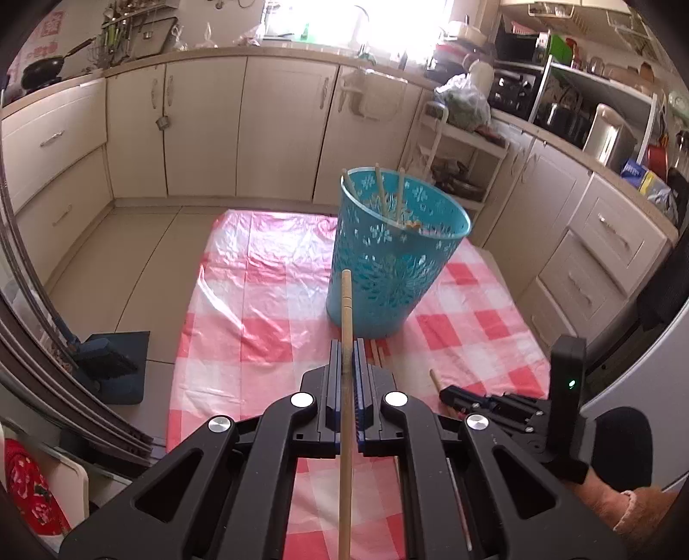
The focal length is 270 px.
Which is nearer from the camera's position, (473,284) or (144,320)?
(473,284)

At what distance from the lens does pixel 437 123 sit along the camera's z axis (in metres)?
0.811

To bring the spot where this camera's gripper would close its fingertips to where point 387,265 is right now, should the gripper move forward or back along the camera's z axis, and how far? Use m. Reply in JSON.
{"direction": "forward", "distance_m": 0.083}

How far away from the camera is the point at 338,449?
0.066 meters

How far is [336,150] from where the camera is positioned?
1053 mm

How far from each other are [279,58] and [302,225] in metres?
0.837

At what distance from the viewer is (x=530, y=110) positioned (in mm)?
842

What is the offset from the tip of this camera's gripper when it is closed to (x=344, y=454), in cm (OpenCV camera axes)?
(0.1, 4.4, -3.0)

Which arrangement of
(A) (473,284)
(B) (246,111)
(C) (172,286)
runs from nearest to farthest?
1. (A) (473,284)
2. (C) (172,286)
3. (B) (246,111)

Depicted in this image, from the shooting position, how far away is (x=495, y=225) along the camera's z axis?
1011 millimetres

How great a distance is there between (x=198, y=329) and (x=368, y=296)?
182mm

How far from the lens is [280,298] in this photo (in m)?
0.313

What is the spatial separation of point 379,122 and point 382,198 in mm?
909

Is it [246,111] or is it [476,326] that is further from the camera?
[246,111]

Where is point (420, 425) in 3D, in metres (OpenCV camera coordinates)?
(0.022, 0.042, 0.065)

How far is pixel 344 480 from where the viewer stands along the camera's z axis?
0.307ft

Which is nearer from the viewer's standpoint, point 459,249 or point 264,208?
point 459,249

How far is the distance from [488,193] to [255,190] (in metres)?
1.069

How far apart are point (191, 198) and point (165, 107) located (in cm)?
47.9

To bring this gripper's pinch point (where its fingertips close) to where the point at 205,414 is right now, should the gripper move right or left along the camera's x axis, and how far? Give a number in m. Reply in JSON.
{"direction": "left", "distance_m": 0.121}

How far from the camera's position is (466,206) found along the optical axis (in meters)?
1.037

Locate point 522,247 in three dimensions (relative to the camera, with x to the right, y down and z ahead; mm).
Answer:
(703, -128, 862)

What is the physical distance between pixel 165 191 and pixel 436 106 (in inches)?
49.72

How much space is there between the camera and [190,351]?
0.756ft

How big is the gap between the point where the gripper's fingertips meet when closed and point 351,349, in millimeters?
11

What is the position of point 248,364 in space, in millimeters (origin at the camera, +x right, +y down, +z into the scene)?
(-93, 83, 241)

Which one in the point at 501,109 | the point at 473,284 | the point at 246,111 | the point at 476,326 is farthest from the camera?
the point at 501,109
